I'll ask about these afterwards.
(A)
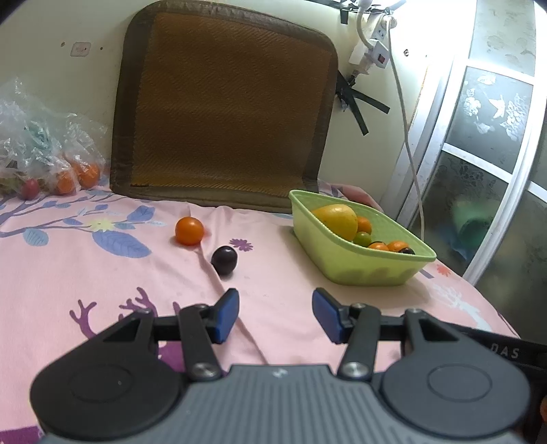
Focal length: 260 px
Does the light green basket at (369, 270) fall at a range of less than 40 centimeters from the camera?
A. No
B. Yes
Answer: B
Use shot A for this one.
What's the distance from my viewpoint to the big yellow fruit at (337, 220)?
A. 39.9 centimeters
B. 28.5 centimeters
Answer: B
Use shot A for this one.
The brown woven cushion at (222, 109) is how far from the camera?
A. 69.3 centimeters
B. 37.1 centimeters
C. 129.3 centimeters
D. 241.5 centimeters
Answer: B
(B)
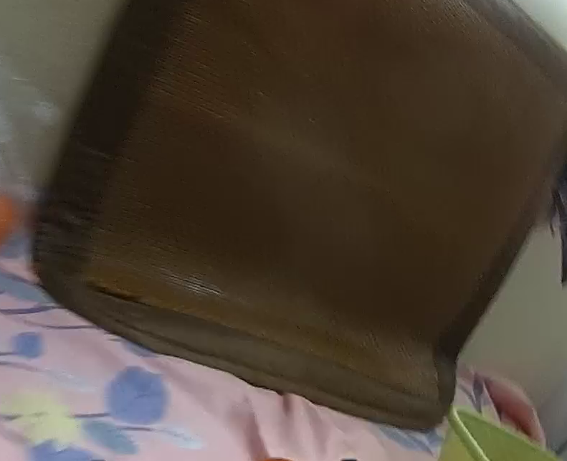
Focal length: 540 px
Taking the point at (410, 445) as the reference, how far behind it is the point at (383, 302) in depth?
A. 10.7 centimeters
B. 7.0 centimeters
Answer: B
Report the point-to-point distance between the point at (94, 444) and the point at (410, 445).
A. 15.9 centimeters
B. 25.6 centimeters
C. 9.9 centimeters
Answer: B
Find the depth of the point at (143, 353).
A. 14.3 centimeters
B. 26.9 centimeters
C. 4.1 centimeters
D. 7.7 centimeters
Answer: B
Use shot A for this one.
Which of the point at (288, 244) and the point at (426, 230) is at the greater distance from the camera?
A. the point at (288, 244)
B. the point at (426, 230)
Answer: B
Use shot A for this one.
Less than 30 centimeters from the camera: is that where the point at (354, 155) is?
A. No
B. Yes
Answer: A
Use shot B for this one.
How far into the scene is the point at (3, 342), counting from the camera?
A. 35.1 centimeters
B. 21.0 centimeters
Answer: B
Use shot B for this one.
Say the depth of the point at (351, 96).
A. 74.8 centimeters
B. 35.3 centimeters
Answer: B
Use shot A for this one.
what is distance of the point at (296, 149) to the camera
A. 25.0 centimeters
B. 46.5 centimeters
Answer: B
